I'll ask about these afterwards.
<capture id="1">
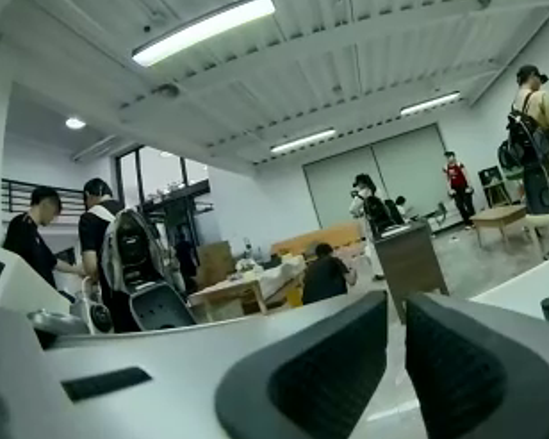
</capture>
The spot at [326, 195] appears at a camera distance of 4.65 m.
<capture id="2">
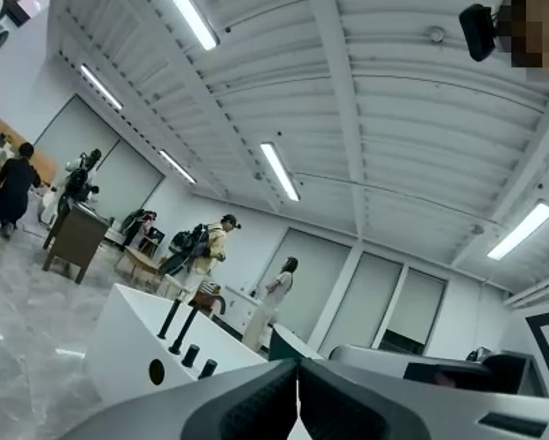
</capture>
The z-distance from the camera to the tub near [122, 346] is 0.78 m.
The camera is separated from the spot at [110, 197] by 4.75 m.
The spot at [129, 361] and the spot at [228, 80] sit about 2.92 m from each other.
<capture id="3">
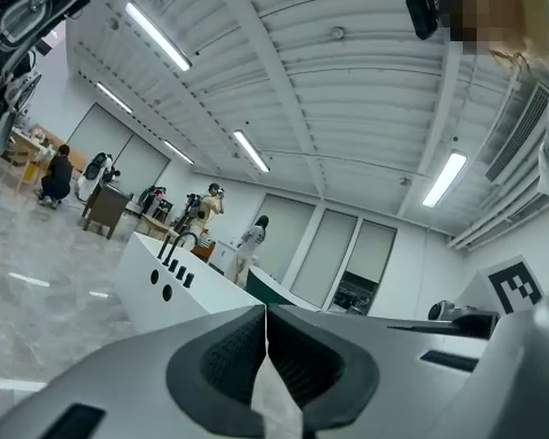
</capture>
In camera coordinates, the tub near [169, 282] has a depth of 0.96 m.
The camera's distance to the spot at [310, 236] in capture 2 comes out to 4.34 m.
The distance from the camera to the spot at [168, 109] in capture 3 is 3.31 m.
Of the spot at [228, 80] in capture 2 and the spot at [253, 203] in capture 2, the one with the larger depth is the spot at [253, 203] in capture 2.
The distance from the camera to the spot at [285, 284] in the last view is 3.76 m.
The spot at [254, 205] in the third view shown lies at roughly 4.86 m from the camera.
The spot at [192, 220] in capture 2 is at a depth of 5.73 m.
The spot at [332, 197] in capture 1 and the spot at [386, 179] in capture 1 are 0.98 m apart.
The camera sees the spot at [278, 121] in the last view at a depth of 2.61 m.
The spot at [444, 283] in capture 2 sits 2.75 m from the camera.
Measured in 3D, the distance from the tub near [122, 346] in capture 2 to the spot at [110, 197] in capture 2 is 5.46 m.
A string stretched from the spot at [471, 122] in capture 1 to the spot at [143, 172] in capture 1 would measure 6.63 m.
